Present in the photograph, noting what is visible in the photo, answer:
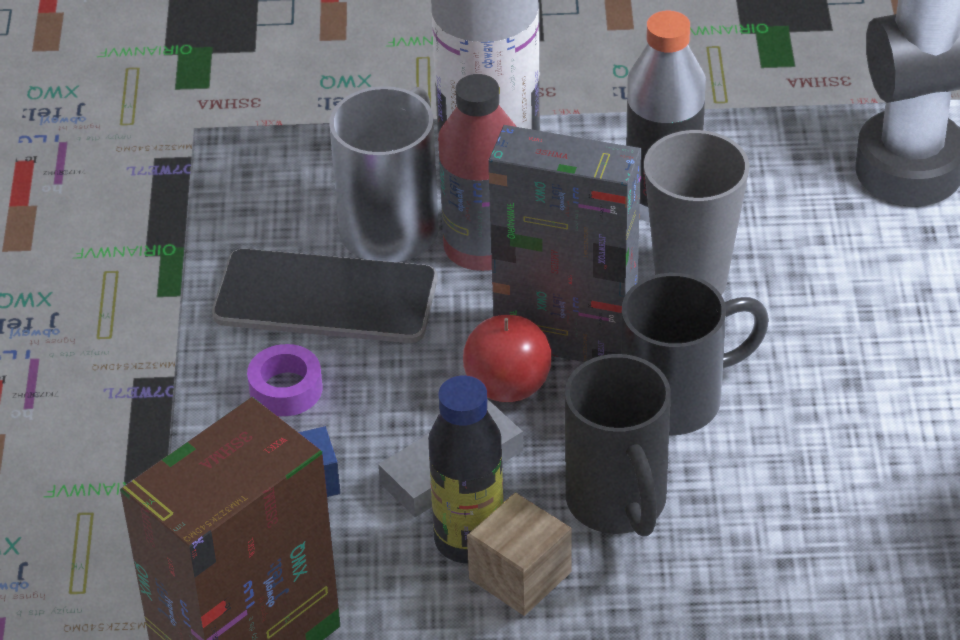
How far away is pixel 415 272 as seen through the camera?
6.043 feet

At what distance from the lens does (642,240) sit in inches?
73.65

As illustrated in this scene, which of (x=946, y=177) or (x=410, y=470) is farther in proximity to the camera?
(x=946, y=177)

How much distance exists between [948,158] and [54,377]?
1.476 meters

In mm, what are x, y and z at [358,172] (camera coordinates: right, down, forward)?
(-85, -104, 1803)

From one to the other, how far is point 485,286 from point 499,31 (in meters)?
0.184

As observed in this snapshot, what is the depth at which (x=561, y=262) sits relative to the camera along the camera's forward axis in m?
1.723

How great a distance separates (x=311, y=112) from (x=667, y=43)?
1.654 m

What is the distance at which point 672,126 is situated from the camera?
1814 mm

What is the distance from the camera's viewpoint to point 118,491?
2937mm

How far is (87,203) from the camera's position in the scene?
3278mm

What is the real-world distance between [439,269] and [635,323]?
182 millimetres

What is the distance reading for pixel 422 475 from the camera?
169.2cm

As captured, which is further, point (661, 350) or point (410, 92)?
point (410, 92)

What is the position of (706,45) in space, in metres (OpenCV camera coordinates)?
(0.305, -0.370, 3.465)

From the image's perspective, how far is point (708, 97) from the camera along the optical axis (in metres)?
3.390

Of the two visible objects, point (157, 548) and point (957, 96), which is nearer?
point (157, 548)
